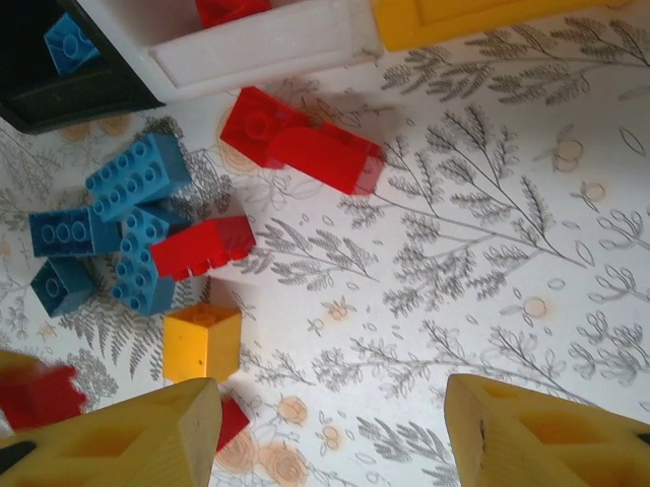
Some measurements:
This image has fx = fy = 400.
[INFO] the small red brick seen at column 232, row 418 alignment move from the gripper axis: 0.06 m to the left / 0.13 m down
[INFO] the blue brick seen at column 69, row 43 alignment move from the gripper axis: 0.16 m to the left / 0.08 m up
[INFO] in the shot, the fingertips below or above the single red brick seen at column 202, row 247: below
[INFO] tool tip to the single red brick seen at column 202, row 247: 0.14 m
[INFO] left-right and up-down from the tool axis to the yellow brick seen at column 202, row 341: 0.07 m to the left / 0.07 m down
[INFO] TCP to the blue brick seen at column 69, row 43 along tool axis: 0.20 m
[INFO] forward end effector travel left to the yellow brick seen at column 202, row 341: 0.10 m
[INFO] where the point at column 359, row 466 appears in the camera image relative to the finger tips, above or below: below
